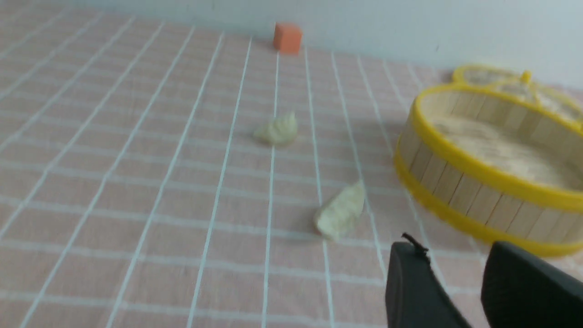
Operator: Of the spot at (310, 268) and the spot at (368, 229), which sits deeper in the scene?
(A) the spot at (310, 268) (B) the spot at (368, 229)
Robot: (B)
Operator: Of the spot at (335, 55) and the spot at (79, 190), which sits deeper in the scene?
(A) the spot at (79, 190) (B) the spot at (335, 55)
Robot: (B)
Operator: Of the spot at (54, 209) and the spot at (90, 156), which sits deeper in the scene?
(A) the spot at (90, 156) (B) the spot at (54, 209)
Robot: (A)
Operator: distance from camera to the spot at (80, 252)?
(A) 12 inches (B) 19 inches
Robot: (A)
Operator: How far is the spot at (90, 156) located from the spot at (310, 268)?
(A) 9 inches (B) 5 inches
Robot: (A)
